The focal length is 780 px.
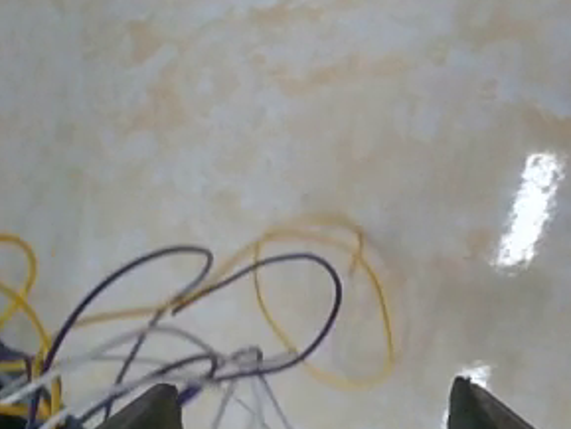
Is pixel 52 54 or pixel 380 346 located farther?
pixel 52 54

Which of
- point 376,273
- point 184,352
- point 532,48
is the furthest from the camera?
point 184,352

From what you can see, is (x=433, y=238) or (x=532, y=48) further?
(x=433, y=238)

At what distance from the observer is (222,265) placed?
40.3 cm

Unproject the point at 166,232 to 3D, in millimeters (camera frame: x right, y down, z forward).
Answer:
(-66, 11, 440)

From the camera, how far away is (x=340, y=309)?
1.116ft

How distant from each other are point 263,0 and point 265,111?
0.055m

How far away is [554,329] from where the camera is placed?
26.6 centimetres

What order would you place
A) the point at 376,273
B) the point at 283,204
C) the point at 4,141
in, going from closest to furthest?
1. the point at 376,273
2. the point at 283,204
3. the point at 4,141

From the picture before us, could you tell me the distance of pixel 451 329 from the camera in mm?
297

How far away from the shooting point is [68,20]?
0.536 metres

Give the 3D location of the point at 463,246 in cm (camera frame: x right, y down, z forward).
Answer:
(6.9, 1.2, 29.7)

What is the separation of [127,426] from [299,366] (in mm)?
248

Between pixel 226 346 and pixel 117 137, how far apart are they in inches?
6.31

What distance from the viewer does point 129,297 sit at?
465mm

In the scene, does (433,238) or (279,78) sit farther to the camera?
(279,78)

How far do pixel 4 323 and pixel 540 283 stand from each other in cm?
43.8

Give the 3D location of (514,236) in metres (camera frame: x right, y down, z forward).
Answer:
(0.084, 0.008, 0.280)

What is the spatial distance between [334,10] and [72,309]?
273mm

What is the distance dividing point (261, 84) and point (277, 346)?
129 millimetres

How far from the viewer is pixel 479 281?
29.0 centimetres

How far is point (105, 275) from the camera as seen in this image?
48.5 cm

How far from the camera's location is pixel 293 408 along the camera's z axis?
0.358 meters
